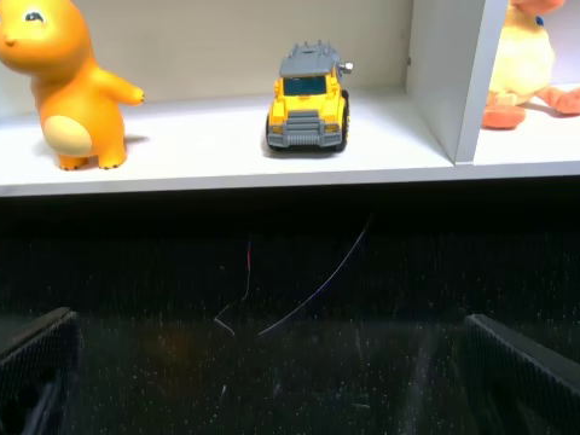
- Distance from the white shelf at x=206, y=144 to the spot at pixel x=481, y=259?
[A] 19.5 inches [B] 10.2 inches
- [B]
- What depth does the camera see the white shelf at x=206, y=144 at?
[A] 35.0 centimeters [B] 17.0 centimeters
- [A]
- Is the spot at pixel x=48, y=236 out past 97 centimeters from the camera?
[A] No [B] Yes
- [A]
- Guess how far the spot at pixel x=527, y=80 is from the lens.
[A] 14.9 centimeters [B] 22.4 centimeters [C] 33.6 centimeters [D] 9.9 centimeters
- [C]
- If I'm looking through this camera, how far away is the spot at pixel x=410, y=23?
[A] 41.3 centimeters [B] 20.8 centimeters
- [A]
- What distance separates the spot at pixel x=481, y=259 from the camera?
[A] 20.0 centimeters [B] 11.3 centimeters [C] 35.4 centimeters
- [C]
